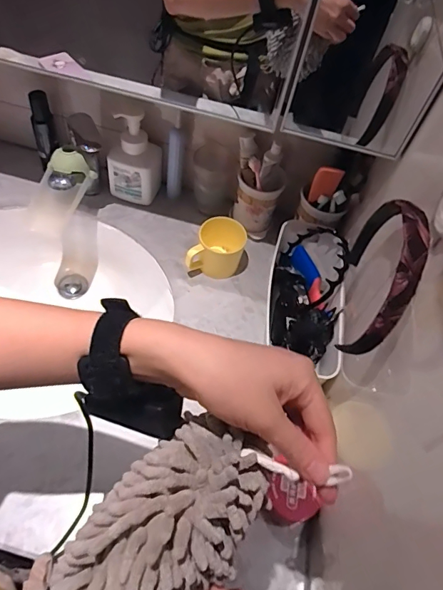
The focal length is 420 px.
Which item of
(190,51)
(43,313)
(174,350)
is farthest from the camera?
(190,51)

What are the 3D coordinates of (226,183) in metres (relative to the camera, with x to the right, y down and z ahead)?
(0.008, -0.204, 0.739)

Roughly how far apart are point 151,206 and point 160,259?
0.12 m

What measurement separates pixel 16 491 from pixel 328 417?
413 mm

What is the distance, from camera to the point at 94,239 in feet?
2.73

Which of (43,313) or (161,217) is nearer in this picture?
(43,313)

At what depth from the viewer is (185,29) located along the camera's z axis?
0.89 meters

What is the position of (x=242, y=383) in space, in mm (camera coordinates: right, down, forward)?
(13, 50, 264)

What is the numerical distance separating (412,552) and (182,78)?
1.01 m

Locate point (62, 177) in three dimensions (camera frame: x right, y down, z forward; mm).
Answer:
(-254, -190, 654)

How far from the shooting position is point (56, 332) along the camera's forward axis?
29.2 cm

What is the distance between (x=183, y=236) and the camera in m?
0.77

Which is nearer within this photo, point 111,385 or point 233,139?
point 111,385

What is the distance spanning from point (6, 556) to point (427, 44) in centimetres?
78.5

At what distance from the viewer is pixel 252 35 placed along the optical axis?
870 mm

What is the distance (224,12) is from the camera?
683mm

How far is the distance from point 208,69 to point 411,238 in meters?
0.78

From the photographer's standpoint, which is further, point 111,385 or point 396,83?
point 396,83

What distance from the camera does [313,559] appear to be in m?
0.54

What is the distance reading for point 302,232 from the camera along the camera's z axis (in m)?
0.72

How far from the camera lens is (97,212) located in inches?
30.32

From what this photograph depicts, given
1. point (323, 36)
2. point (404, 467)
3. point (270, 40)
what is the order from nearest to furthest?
point (404, 467)
point (323, 36)
point (270, 40)

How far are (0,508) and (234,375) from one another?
0.41 m
